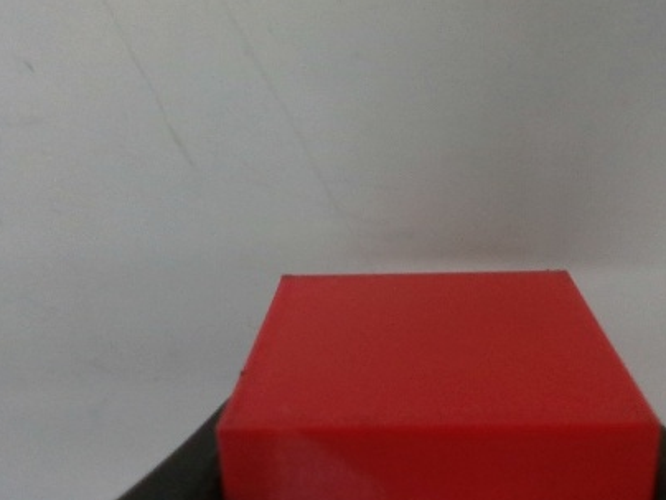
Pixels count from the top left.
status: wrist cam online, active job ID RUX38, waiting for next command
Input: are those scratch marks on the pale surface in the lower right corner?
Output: No, the clearest scratch-like marks are in the upper left part of the image.
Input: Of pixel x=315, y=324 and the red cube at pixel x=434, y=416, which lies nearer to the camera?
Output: The red cube at pixel x=434, y=416.
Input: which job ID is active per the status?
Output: The active job ID is RUX38.
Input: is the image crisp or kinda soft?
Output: It's fairly soft and grainy, with no really crisp fine detail.
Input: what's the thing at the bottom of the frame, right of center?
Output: It's a red block with flat faces and straight edges.
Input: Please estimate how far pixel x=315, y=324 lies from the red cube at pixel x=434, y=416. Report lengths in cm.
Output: 3.1 cm.
